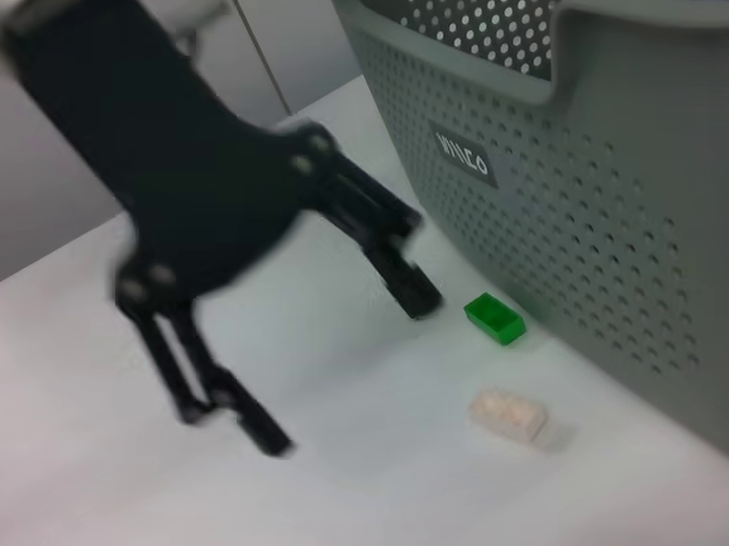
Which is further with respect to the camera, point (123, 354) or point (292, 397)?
point (123, 354)

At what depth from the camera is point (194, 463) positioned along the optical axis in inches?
16.25

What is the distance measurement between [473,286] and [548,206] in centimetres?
14.4

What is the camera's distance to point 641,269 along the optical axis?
0.259 metres

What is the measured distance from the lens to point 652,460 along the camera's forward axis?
30.9cm

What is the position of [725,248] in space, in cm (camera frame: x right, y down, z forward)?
(9.9, -0.7, 21.2)

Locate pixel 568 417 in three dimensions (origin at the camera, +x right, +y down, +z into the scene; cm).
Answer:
(9.0, 6.4, 34.0)

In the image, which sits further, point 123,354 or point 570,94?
point 123,354

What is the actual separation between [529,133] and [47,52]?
162mm

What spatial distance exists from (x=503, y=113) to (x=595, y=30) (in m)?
0.083

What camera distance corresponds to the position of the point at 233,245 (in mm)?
272

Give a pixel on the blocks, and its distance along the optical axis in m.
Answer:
(508, 412), 0.350 m

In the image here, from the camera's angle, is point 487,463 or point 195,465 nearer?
point 487,463

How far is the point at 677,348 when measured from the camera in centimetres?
27.1

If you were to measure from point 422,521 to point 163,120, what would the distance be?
19.5 centimetres

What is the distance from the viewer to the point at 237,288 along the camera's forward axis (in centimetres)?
53.0

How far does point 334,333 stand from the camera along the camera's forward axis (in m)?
0.450

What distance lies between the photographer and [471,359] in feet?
1.281
